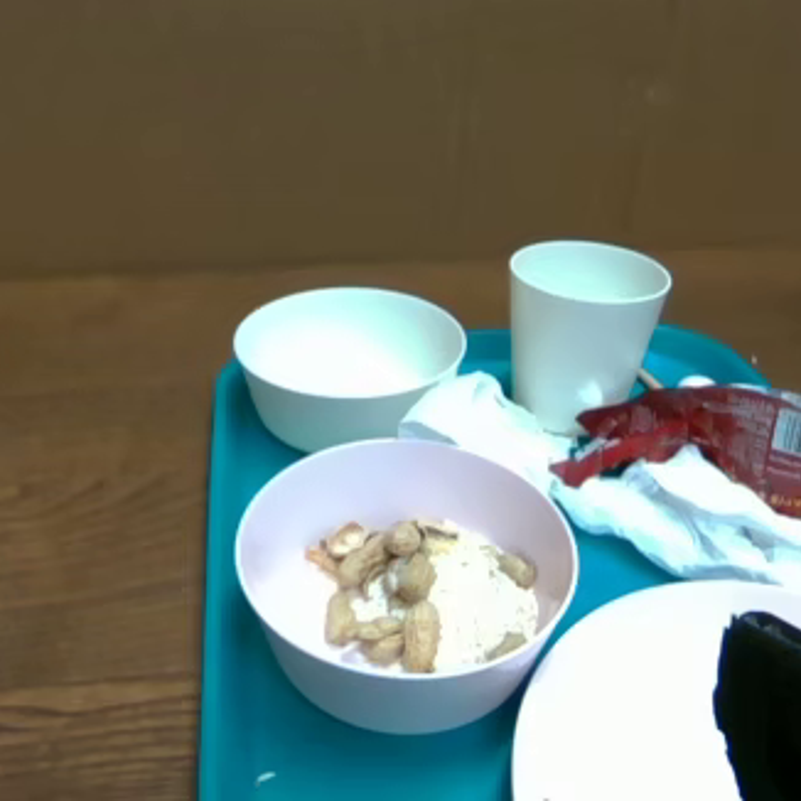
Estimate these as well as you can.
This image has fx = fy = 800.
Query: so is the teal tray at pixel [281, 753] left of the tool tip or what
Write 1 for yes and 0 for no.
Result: 1
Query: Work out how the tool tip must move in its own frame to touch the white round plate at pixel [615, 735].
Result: right by 0.091 m, down by 0.154 m, forward by 0.110 m
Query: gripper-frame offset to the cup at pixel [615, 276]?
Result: right by 0.143 m, down by 0.072 m, forward by 0.324 m
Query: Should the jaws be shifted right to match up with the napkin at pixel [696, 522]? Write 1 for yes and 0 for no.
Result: 1
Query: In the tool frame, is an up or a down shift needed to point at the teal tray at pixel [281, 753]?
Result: down
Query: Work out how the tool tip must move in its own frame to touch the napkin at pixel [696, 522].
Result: right by 0.145 m, down by 0.130 m, forward by 0.192 m
